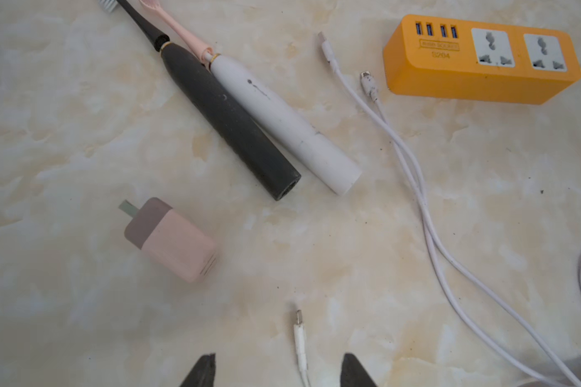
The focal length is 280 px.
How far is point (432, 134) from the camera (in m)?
0.238
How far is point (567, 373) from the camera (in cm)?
17.6
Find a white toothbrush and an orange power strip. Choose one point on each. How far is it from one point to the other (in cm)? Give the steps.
White toothbrush: pixel (317, 153), depth ≈ 19.4 cm
Orange power strip: pixel (447, 57), depth ≈ 22.1 cm
Difference across the image ≈ 13.1 cm
Depth difference = 22.1 - 19.4 = 2.7 cm
Straight-line distance = √(difference across the image² + depth difference²) = √(13.1² + 2.7²) = 13.4 cm
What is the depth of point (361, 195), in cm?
21.6
